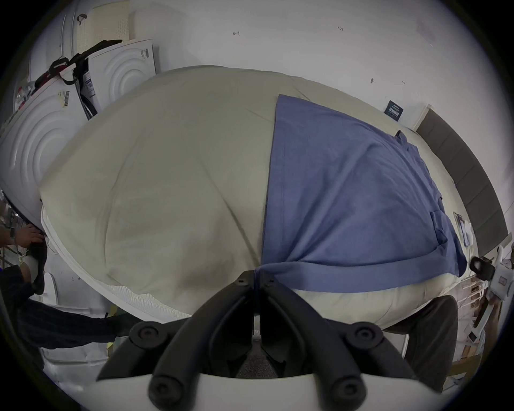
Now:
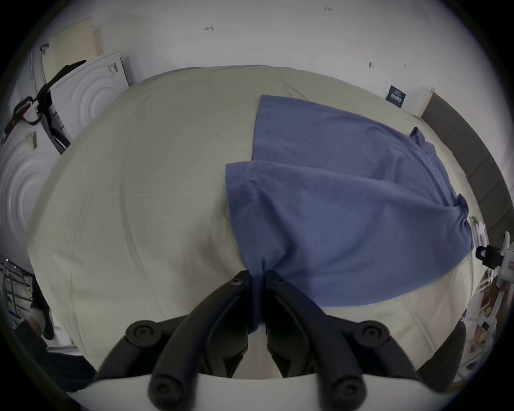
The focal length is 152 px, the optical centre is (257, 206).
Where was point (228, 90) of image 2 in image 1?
[255, 88]
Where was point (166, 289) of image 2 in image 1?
[221, 175]
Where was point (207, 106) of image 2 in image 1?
[242, 96]
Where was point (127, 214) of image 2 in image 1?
[191, 141]
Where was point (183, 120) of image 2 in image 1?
[226, 101]
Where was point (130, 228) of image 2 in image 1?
[195, 146]
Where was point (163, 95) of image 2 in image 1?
[201, 83]
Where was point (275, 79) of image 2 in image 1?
[289, 85]
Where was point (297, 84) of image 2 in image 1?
[305, 91]
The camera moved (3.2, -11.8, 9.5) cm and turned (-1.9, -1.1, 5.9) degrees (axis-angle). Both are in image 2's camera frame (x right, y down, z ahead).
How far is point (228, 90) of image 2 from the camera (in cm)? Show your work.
In image 1: (255, 88)
Lens distortion: too large to triangulate
Depth by eye ~ 30.0 cm
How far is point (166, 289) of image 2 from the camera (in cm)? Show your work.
In image 1: (221, 175)
Lens distortion: too large to triangulate
Depth by eye ~ 10.7 cm
